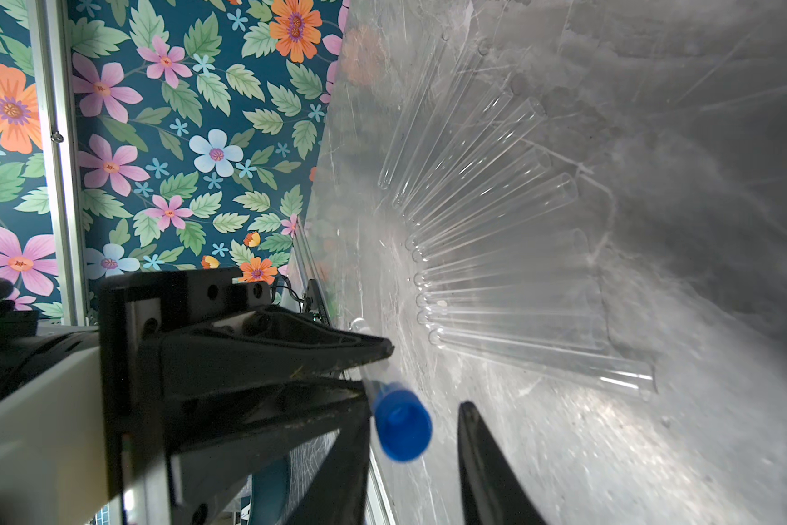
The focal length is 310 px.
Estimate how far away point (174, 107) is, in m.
0.544
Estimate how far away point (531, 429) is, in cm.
17.5
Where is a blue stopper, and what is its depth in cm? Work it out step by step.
Location: (404, 423)
Edges: (377, 433), (429, 416)
Apparent size = √((429 − 377)² + (433 − 416)²) = 55 px
Physical size ≈ 1.6 cm
Distance = focal length × physical size ÷ apparent size = 310 × 1.6 ÷ 55 = 9.0 cm
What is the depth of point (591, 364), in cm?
15.1
